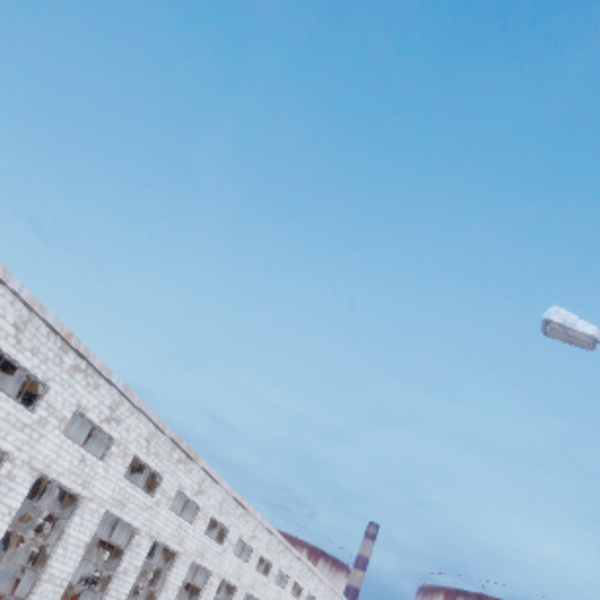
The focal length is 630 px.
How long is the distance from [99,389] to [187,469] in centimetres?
843

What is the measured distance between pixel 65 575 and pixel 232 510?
13.2 metres

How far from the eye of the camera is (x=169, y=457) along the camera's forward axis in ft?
94.9

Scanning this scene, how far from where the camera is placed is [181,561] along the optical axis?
102 feet

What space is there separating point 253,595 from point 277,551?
3585 mm

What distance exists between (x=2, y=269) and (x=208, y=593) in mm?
23584

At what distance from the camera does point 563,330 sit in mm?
9212

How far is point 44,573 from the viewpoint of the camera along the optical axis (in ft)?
74.0

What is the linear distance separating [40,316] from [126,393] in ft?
18.1

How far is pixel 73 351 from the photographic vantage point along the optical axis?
2260 centimetres

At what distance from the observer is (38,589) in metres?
22.3

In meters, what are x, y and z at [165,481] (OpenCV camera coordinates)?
(-6.25, 8.74, 28.90)

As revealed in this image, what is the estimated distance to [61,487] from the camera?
23.0 metres

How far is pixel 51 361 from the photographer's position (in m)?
21.7

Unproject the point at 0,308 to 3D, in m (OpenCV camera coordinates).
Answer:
(-8.97, 0.49, 19.66)

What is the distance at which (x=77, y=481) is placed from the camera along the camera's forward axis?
2353cm

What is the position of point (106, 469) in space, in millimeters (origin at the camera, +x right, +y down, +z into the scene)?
(-7720, 7035, 24985)

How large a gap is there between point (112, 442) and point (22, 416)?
5.04 meters
